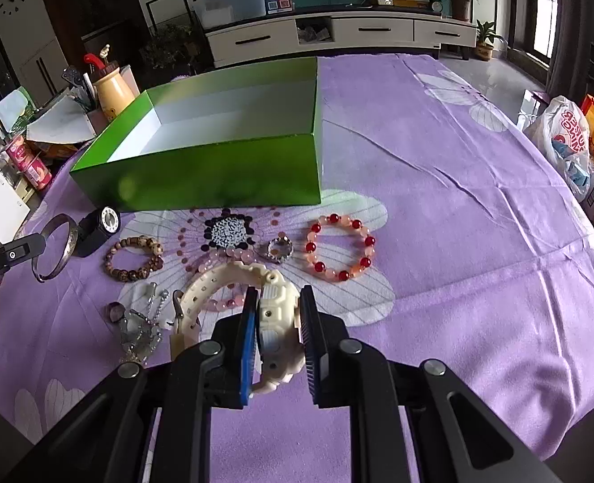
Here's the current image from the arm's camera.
The picture puts point <385, 362> at a depth of 6.7 cm.
The 3D distance between point <201, 30> and point <478, 195> comes to 198.6 cm.
The distance from the camera to point <211, 147> is 19.7 cm.
Of point <478, 195> and point <201, 30>, the one farther from the camera is point <201, 30>.
From the viewpoint of this photo, point <232, 415> is 14.9 cm away.
Of point <499, 337> and point <167, 36>, the one in front from the camera's view is point <499, 337>.
